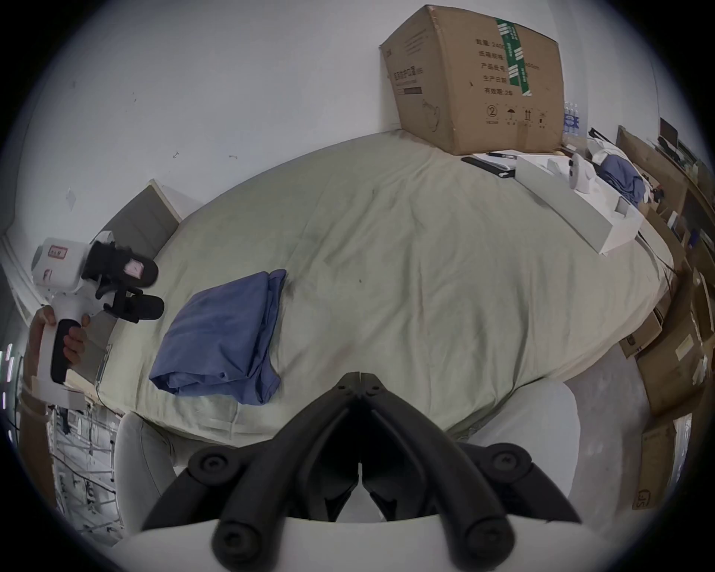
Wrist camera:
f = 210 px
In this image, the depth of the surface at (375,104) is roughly 81.9 centimeters.
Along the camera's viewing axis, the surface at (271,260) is 37.4 centimeters out.
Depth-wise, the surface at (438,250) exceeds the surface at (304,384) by 7.5 centimeters.
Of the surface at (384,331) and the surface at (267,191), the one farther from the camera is the surface at (267,191).
